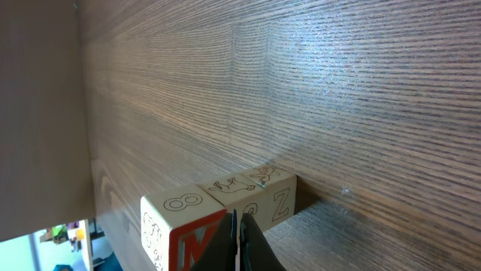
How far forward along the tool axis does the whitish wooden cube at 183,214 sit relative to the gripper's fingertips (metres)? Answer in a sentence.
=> The fingertips would come level with the whitish wooden cube at 183,214 after a forward move of 0.010 m.
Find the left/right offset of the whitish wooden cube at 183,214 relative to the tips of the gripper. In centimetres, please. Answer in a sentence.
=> The lateral shift required before the jaws line up with the whitish wooden cube at 183,214 is 2.4 cm left.
